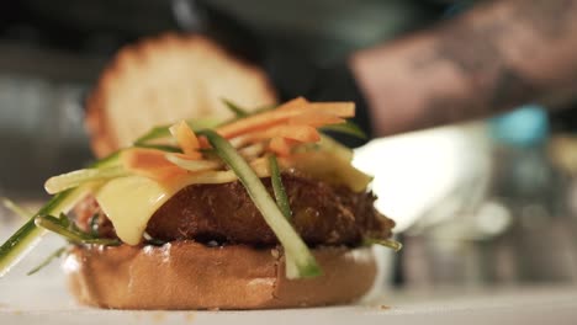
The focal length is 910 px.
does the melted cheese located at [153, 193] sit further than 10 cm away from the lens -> Yes
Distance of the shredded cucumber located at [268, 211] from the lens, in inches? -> Somewhere near 10.6 in.
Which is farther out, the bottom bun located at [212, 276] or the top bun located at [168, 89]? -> Farther: the top bun
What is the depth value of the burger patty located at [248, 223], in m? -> 0.305 m or so.
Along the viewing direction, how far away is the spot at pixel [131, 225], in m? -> Somewhere near 0.293 m.
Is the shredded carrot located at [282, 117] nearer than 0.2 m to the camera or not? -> No
